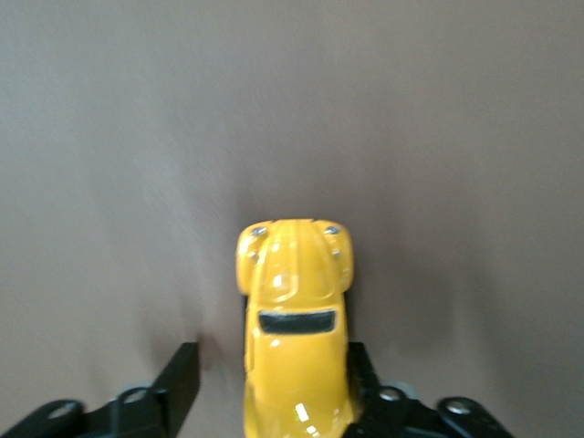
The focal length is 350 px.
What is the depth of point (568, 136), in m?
0.161
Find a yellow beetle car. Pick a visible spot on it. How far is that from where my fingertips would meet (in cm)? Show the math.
Where the fingertips would meet: pixel (272, 356), depth ≈ 16.4 cm
Yellow beetle car: pixel (295, 262), depth ≈ 12.5 cm
Forward = object depth - fingertip depth = 12.5 - 16.4 = -3.9 cm
Right of the fingertips ≈ 1.0 cm
Down from the fingertips ≈ -4.8 cm
Straight-line distance = √(forward² + right² + down²) = √((-3.9)² + 1.0² + (-4.8)²) = 6.3 cm
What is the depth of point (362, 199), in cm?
15.9
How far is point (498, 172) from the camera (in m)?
0.161
